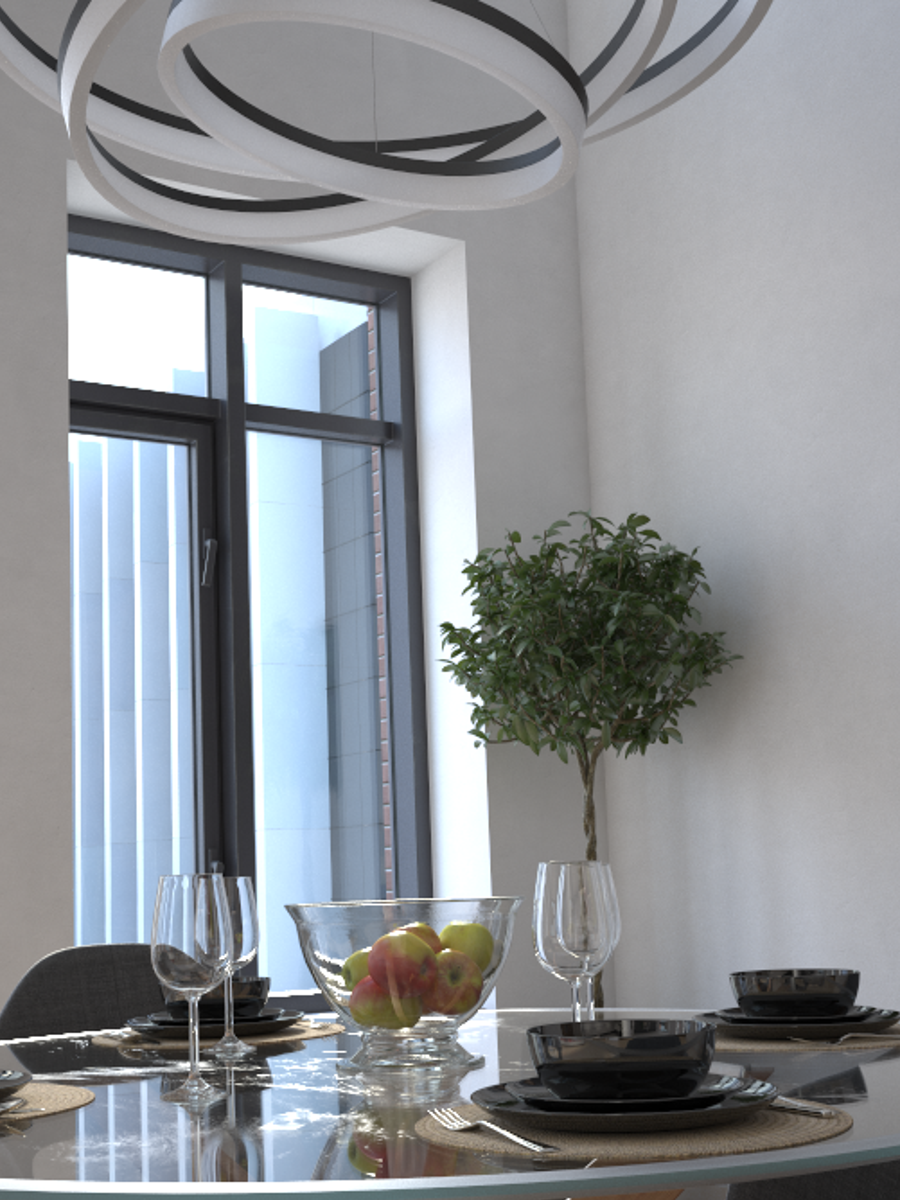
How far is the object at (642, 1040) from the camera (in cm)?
134.1
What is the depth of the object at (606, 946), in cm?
197.0
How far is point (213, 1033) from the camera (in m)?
2.28
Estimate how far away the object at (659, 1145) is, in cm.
133.4
